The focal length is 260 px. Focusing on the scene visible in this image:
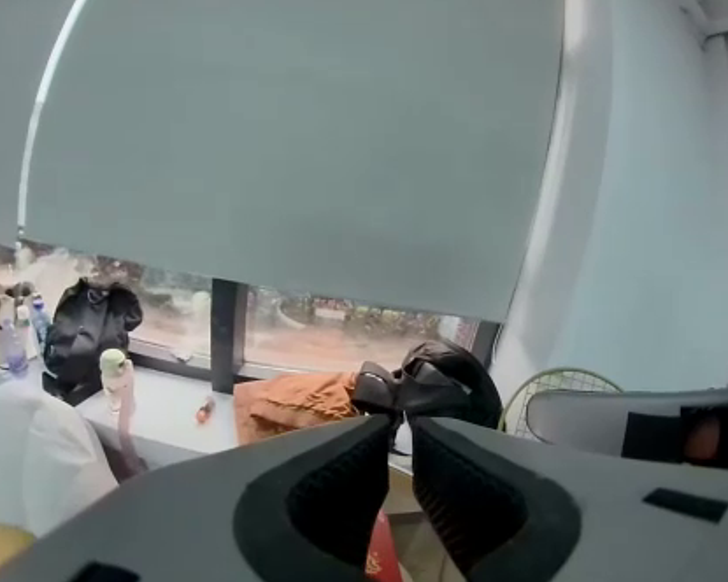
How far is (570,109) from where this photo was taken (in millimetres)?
591

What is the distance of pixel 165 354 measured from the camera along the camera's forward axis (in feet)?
2.686

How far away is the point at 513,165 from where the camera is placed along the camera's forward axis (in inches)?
26.42

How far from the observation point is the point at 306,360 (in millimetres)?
974

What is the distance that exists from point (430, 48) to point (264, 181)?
57.7cm

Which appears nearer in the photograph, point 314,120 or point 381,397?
point 314,120

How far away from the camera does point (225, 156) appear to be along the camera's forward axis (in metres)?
0.587

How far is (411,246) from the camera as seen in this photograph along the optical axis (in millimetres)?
698

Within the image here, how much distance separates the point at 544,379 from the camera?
0.631 metres

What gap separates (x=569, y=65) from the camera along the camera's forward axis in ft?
1.878

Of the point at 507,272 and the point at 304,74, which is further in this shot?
the point at 507,272

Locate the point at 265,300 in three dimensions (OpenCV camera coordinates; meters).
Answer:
(-0.344, 0.034, 0.917)

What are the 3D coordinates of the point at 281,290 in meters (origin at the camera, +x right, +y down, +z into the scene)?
(-0.216, -0.002, 0.690)

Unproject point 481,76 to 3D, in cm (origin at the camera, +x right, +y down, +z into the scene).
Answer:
(32.0, -62.2, 58.9)

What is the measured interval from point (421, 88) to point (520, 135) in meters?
0.332

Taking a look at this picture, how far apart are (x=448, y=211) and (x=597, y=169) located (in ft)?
1.445

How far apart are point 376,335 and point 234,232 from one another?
61.2 cm

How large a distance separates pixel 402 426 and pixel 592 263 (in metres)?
0.742

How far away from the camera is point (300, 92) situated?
1.850 feet

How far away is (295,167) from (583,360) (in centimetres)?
98.0

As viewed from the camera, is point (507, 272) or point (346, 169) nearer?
point (346, 169)
